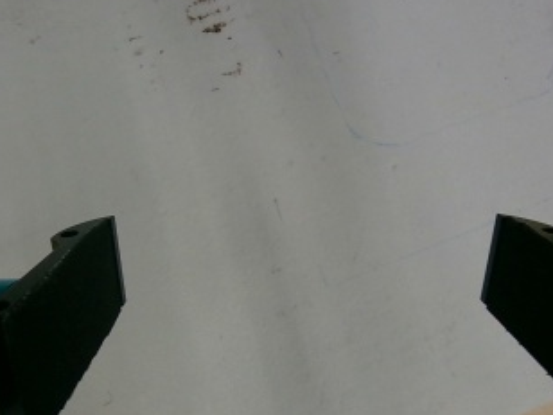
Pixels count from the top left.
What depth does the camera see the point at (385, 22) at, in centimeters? 28.0 centimeters
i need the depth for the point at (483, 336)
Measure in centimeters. 26.6 centimeters
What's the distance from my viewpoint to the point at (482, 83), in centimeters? 28.4 centimeters
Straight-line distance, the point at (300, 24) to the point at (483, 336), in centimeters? 24.7 centimeters
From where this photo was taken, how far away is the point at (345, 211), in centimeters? 26.3 centimeters
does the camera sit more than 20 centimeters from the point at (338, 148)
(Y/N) Y
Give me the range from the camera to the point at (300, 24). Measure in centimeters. 27.2 centimeters
